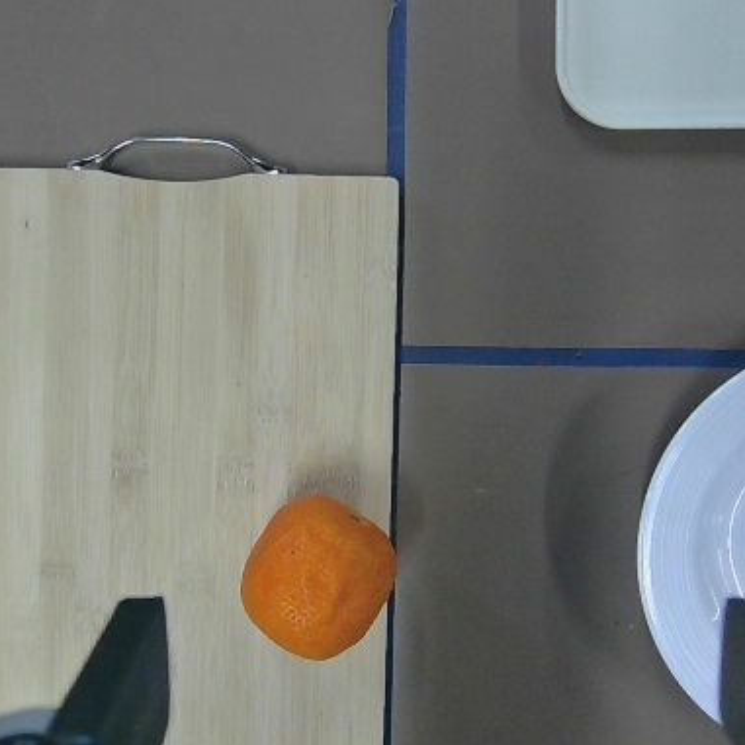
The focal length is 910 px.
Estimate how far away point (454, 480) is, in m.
0.49
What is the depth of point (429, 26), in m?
0.48
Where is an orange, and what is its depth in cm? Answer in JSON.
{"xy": [321, 579], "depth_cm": 42.5}
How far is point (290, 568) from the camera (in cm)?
42.8
